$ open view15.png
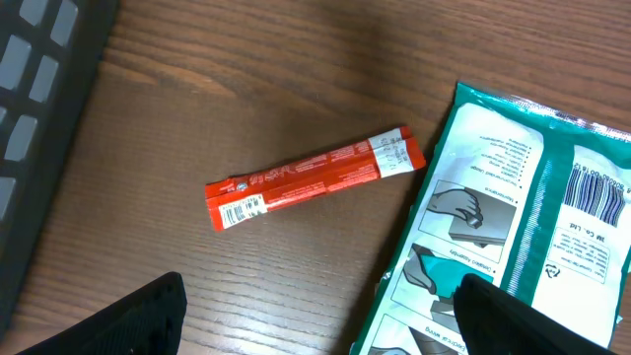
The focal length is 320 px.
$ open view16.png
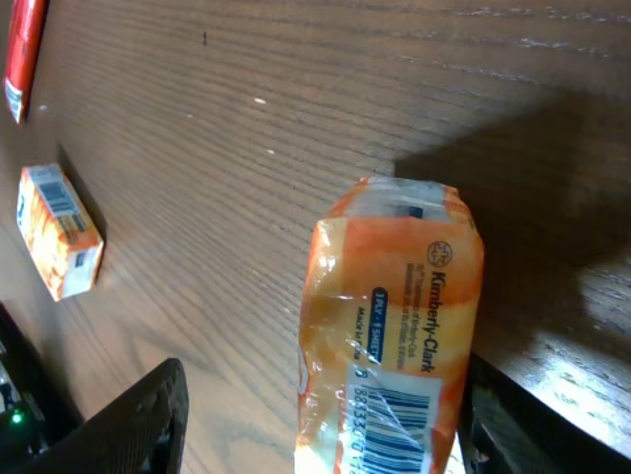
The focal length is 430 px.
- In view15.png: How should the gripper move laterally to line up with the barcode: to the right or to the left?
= right
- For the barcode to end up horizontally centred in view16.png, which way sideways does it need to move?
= right
